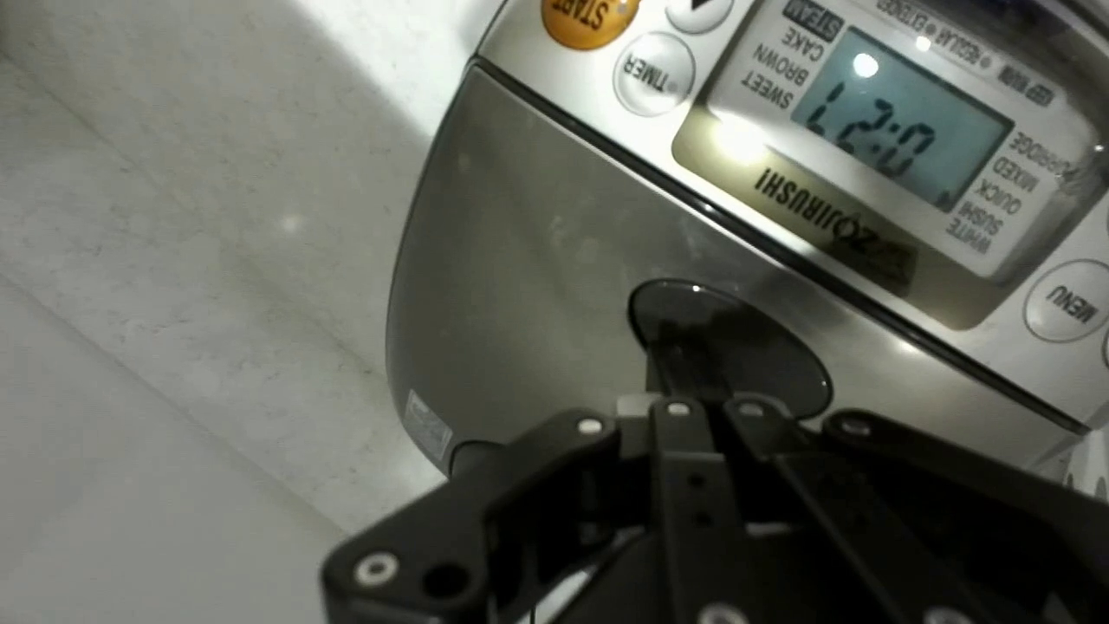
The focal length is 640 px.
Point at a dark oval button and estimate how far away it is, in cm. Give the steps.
Pixel: (776, 360)
Edge pixels: (632, 294), (832, 392)
Apparent span = √((832 - 632)² + (392 - 294)²) = 223 px
True span ≈ 5.8 cm
Depth = focal length × true span / apparent span = 640 × 5.8 / 223 = 16.6 cm
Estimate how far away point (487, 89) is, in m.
0.171
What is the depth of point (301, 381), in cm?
67.8
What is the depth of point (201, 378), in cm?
62.7
